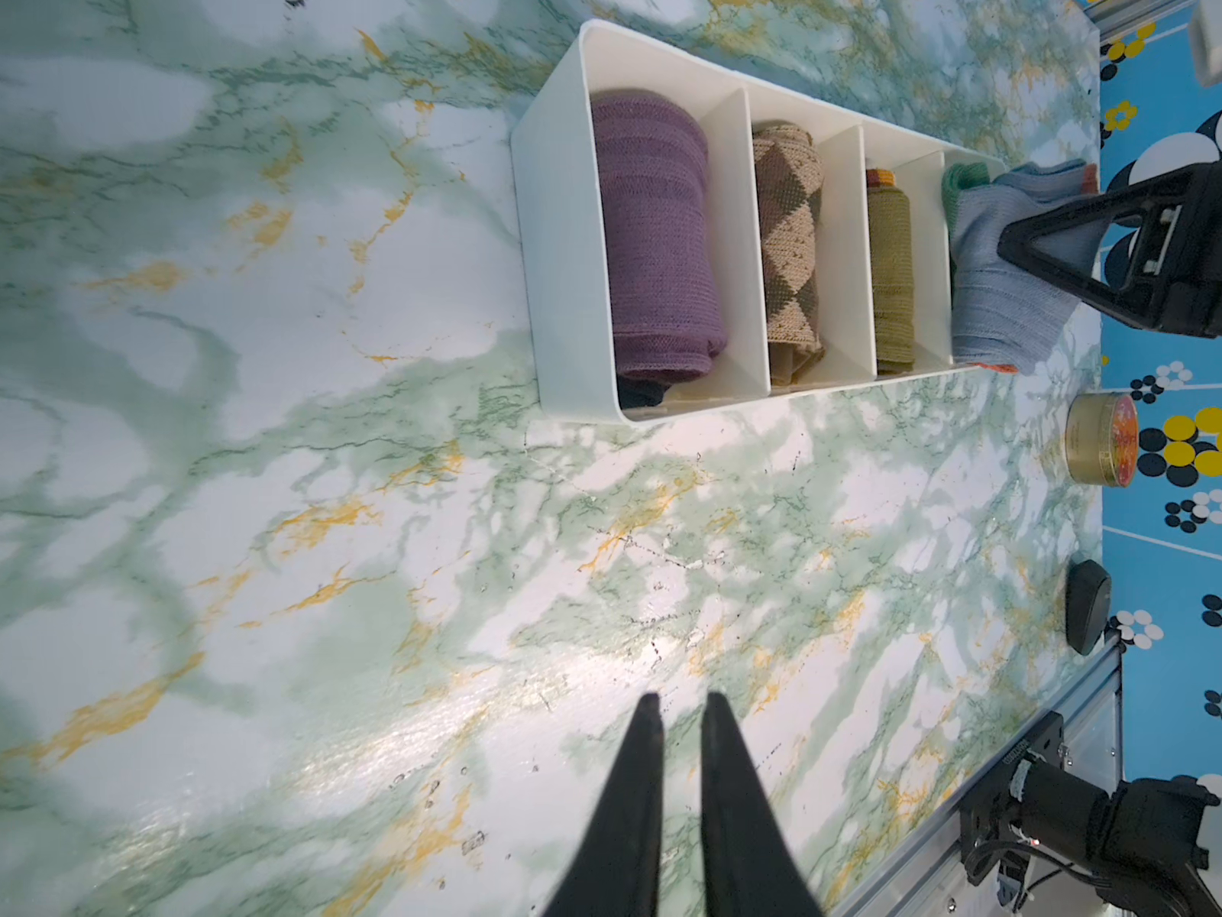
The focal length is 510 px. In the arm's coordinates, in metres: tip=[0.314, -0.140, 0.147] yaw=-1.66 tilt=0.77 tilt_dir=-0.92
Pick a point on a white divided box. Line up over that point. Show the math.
White divided box: pixel (614, 59)
Where the gripper would land: (470, 569)
Offset right in the image ≈ 0.028 m
Offset up in the image ≈ 0.167 m
Image right, in the arm's axes = (cos(yaw), sin(yaw)) = (cos(-1.66), sin(-1.66)) = (-0.089, -0.996)
Image up, in the arm's axes = (-sin(yaw), cos(yaw)) = (0.996, -0.089)
Move = offset right × image right + offset up × image up = 0.028 × (-0.089, -0.996) + 0.167 × (0.996, -0.089) = (0.164, -0.043) m
Target = tip + move = (0.314, -0.140) + (0.164, -0.043) = (0.478, -0.183) m
Length of the move = √(0.164² + (-0.043)²) = 0.170 m
Lined up before the move (within 0.02 m)? 0.170 ≥ 0.02, so no
